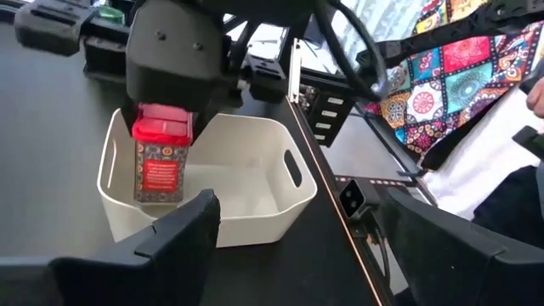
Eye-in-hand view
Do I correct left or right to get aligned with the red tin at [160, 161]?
left
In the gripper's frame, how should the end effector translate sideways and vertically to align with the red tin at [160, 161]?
left: 11.3 centimeters, down: 3.3 centimeters
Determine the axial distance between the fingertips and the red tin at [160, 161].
13.2 centimeters
